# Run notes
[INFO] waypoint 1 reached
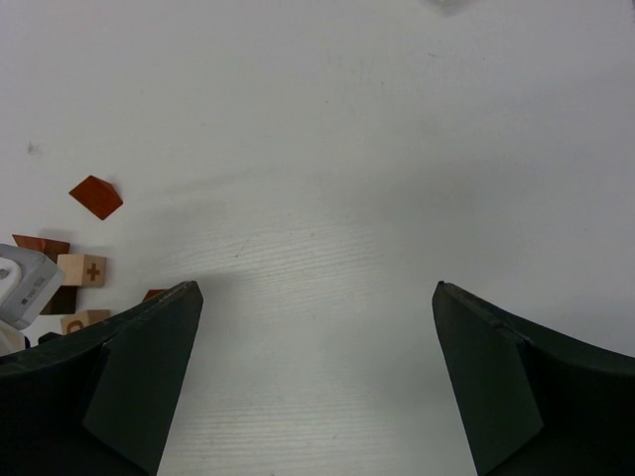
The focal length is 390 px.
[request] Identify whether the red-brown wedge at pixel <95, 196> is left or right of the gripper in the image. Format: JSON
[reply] {"estimate": "left"}
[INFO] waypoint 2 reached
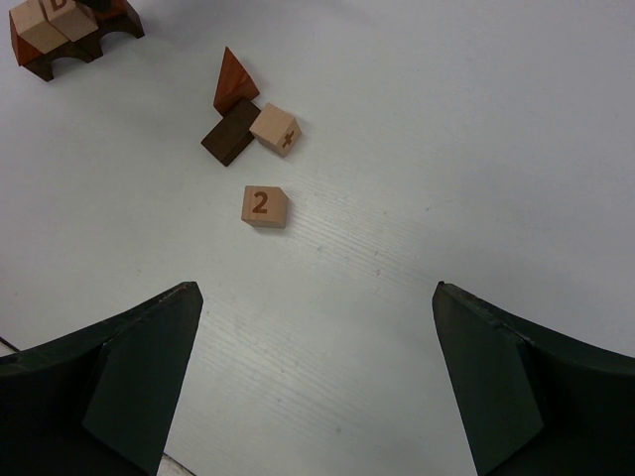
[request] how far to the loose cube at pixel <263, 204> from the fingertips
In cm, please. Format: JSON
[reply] {"estimate_cm": 18.3}
